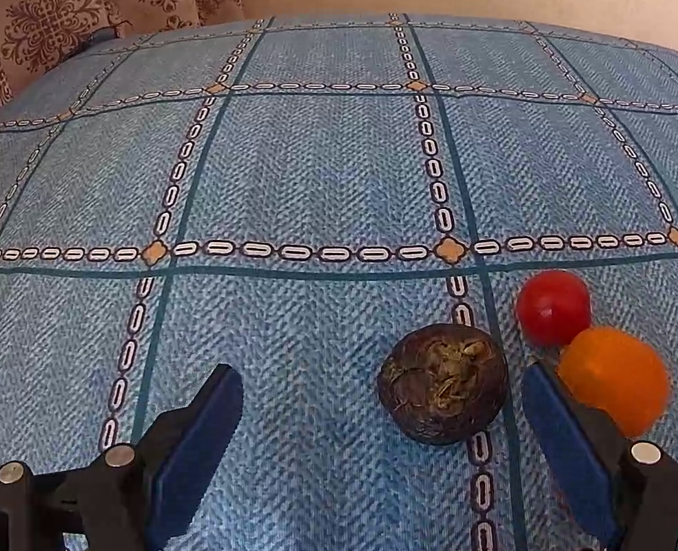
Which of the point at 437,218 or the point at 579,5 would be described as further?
the point at 579,5

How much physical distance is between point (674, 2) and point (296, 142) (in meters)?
1.154

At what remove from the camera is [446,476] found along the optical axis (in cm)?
12.1

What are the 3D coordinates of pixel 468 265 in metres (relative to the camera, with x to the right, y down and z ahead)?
(0.052, -0.004, 0.166)

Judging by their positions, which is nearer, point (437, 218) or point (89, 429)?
point (89, 429)

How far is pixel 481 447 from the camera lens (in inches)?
4.94

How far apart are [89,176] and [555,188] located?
0.249 meters

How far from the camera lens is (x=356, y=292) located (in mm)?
161

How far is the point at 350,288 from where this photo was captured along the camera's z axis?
0.532ft

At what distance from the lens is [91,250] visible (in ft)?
0.578

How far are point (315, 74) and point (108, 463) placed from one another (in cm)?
25.3

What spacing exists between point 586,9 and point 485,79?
86.5 centimetres

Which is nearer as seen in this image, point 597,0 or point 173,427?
point 173,427

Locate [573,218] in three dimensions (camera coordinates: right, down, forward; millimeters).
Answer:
(110, -26, 177)

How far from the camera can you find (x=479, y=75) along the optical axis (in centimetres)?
25.7

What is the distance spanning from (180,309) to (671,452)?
0.642 feet

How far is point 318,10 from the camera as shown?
0.858 meters

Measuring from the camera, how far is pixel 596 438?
73mm

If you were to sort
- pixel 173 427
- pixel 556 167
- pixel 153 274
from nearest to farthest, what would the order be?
pixel 173 427, pixel 153 274, pixel 556 167

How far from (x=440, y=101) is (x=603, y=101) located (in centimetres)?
12.8

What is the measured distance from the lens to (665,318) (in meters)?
0.143

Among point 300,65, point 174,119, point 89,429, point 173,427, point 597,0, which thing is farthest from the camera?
point 597,0

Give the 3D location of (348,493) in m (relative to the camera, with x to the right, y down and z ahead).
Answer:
(0.002, 0.068, 0.121)
